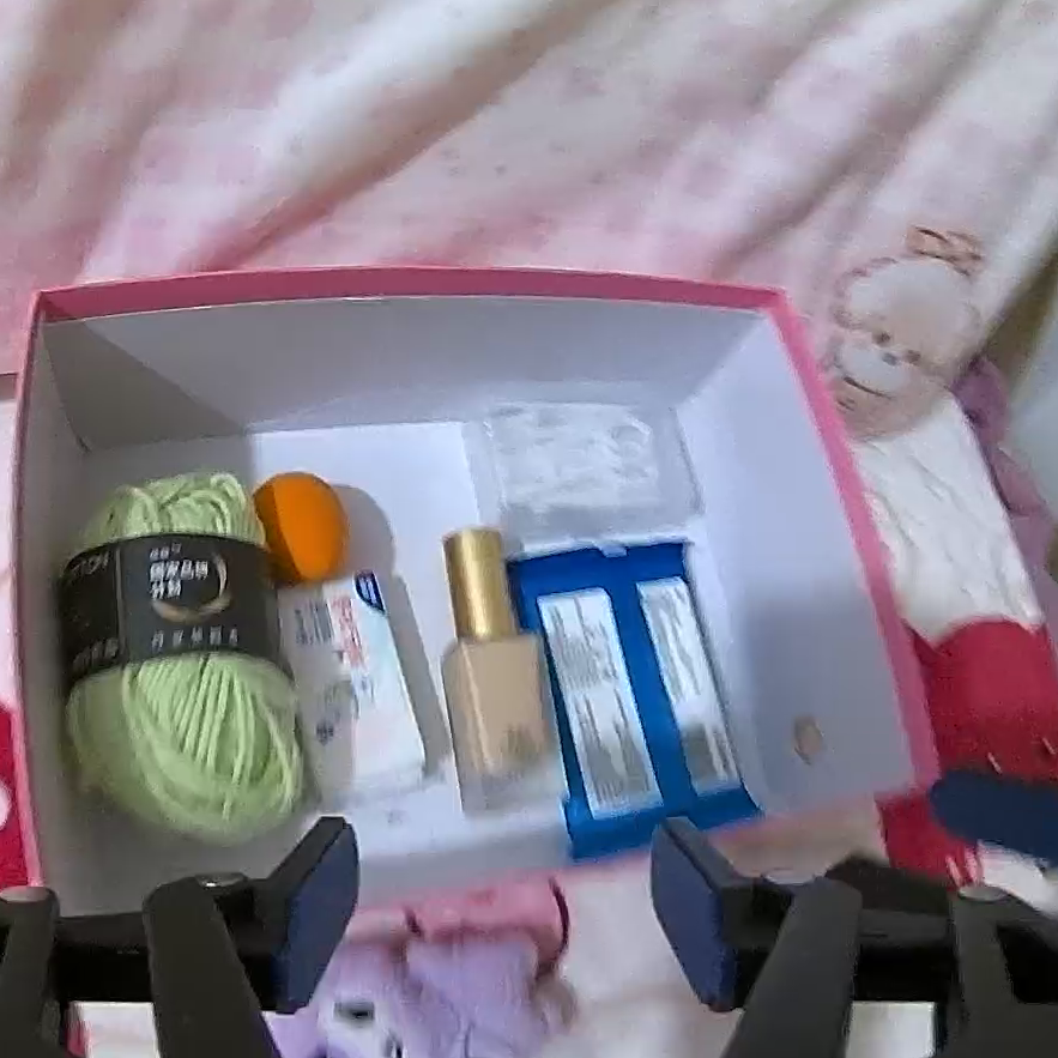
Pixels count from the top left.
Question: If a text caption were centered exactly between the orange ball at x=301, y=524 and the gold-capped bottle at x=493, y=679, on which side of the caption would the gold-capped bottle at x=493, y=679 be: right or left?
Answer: right

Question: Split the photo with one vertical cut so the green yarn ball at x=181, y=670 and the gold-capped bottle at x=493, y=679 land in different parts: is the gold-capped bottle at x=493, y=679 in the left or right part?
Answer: right

